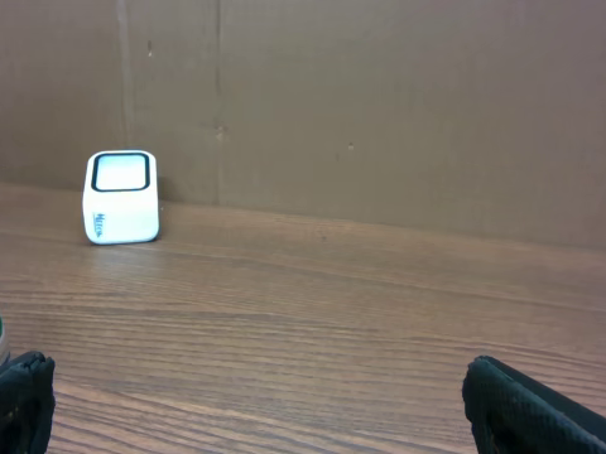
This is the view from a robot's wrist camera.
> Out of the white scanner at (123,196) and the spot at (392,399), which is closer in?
The spot at (392,399) is in front.
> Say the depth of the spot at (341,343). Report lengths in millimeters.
That's 381 millimeters.
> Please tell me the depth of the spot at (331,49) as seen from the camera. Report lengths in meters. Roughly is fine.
It's 0.54 meters away.
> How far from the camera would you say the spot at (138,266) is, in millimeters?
Maybe 462 millimeters.
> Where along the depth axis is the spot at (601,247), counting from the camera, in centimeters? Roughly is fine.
Depth: 62 centimeters.
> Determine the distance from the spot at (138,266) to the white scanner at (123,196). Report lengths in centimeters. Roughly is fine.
It comes to 9 centimeters.
